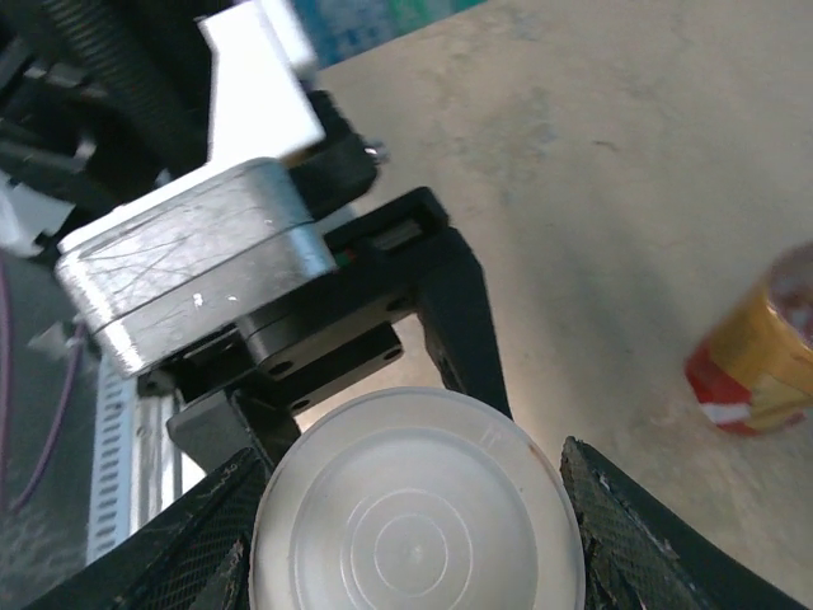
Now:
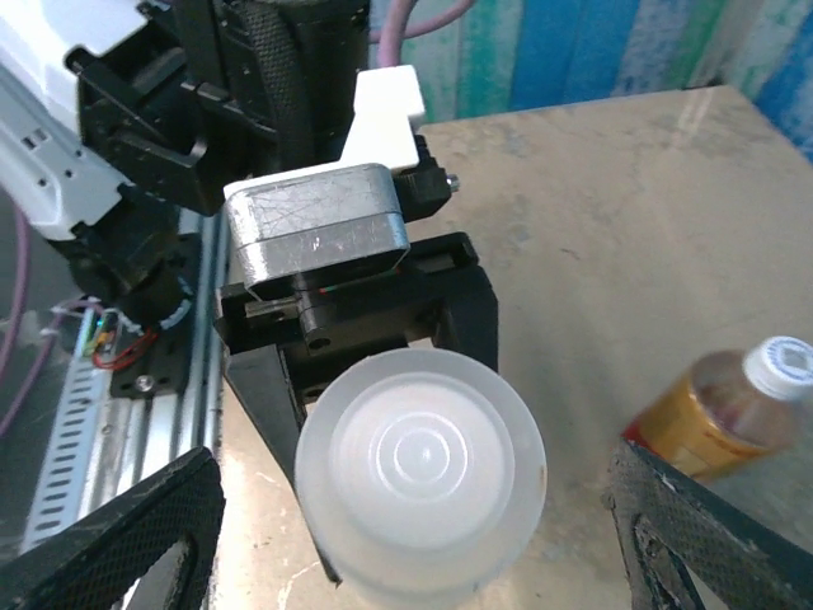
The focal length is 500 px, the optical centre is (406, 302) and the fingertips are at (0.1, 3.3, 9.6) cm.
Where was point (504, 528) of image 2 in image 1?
out of view
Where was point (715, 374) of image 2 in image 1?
[803, 276]
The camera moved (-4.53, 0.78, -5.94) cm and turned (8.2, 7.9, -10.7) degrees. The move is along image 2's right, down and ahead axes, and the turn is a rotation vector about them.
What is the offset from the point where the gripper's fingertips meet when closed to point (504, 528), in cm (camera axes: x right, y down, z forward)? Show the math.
Match in image 1: out of view, so can't triangulate
Depth by eye: about 10.7 cm
Right of the camera = (x - centre x) * depth / focal length = (504 - 406) * 10.7 / 500 = 2.1 cm
Down from the camera = (y - centre y) * depth / focal length = (528 - 302) * 10.7 / 500 = 4.8 cm
Offset = (right, down, depth) - fingertips = (2.1, 4.8, 10.7) - (0.1, 3.3, 9.6) = (2.0, 1.5, 1.1) cm
Would closing now pinch that exact spot? no
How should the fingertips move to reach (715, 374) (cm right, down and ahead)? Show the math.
Match in image 1: (803, 276)
Lens distortion: small
Without the rotation = (803, 276) rotated by (-8.2, -7.9, 10.7) degrees = (697, 409)
Shift in y = 409 - 374 = 35 px
Pixels from centre = 409 - 302 = 107 px
Depth = (focal length * move down - pixels from centre * move ahead) / shift = (500 * 0.78 - 107 * (-5.94)) / 35 = (390 - (-635.58)) / 35 = 1025.58 / 35 = 29.3 cm
Right of the camera: about 18.3 cm
Down from the camera: about 4.3 cm
Offset = (right, down, depth) - fingertips = (18.3, 4.3, 29.3) - (0.1, 3.3, 9.6) = (18.2, 1.0, 19.7) cm
Would closing now pinch that exact spot? no
